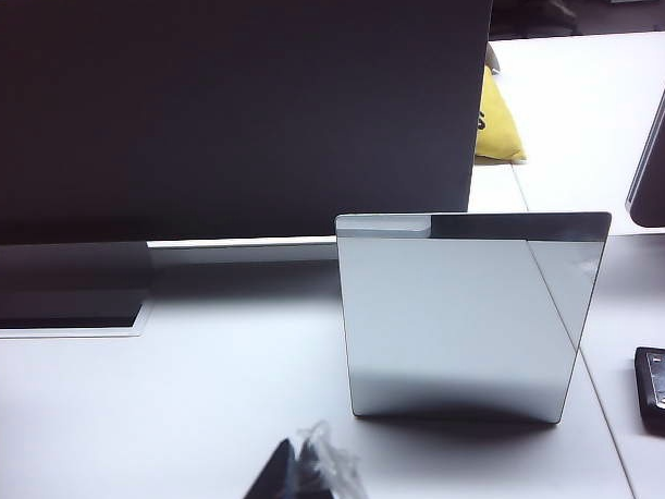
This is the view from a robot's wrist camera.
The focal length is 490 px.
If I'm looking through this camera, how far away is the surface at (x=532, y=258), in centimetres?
37.0
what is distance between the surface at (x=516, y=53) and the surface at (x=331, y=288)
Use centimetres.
82.8
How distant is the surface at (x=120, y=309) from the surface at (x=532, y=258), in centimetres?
51.2
